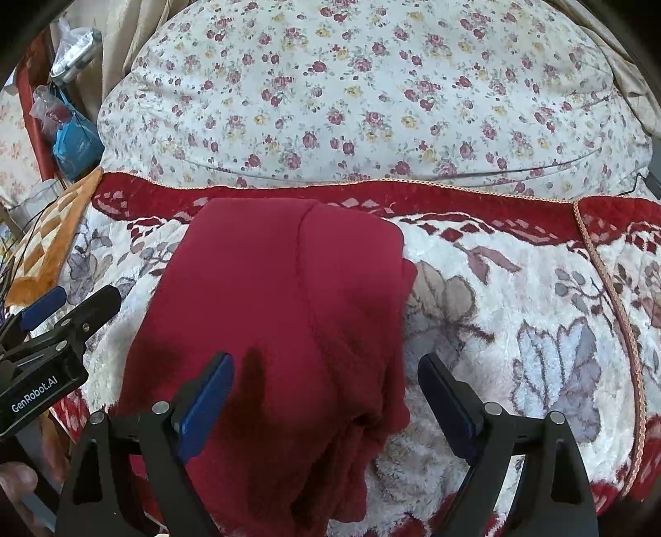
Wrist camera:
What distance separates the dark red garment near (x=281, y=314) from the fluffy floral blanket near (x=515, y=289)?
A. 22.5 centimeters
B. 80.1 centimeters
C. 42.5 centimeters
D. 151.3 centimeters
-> A. 22.5 centimeters
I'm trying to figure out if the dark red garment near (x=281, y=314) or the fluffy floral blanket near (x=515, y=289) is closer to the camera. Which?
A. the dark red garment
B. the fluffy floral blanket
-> A. the dark red garment
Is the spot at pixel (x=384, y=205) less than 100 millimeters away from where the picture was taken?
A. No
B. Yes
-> A. No
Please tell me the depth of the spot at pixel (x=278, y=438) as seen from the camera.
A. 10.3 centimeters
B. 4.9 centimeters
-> A. 10.3 centimeters
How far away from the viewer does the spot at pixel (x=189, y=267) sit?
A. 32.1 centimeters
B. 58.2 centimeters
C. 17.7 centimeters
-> C. 17.7 centimeters
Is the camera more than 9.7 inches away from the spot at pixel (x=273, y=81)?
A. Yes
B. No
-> A. Yes
